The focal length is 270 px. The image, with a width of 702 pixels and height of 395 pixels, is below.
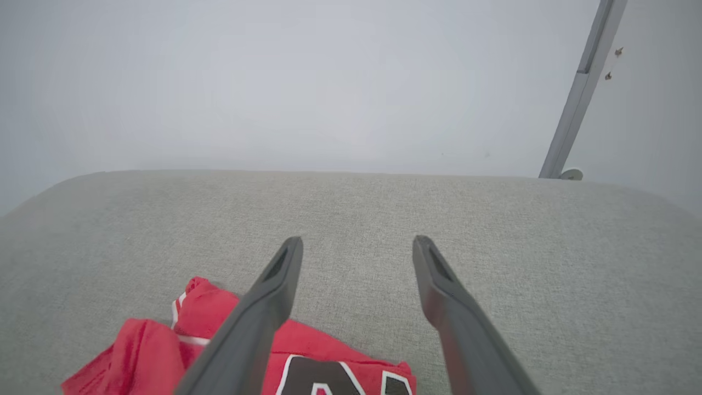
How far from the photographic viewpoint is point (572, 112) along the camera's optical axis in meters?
0.452

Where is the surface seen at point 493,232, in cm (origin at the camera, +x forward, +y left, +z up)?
(28.5, -15.2, -3.8)

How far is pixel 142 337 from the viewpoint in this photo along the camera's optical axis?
188mm

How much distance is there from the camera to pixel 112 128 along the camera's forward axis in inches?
25.83

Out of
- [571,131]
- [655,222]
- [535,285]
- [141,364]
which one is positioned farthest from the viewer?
[571,131]

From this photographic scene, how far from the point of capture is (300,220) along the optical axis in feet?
1.065

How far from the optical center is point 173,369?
0.575 feet

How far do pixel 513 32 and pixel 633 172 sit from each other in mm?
363

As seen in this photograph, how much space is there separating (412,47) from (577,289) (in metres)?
0.399

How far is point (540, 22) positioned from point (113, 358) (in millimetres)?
611

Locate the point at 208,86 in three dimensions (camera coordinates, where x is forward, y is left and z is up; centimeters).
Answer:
(54.6, 28.7, 22.1)

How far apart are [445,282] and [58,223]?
1.868 feet

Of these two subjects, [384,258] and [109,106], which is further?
[109,106]

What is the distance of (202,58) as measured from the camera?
51.1 centimetres

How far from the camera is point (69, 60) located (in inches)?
21.74

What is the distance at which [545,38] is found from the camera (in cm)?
39.9

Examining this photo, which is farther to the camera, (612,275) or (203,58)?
(203,58)
